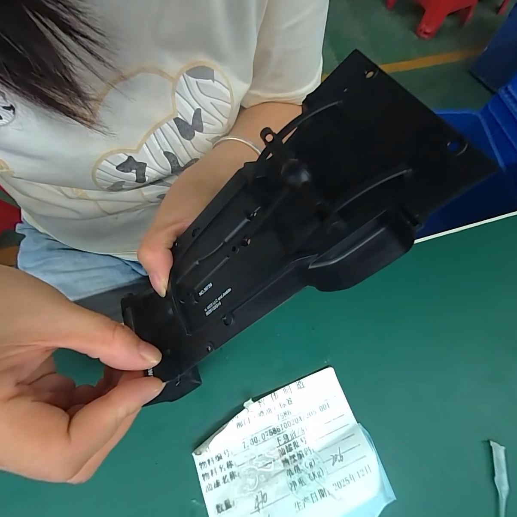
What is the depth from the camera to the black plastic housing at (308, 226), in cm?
11.9
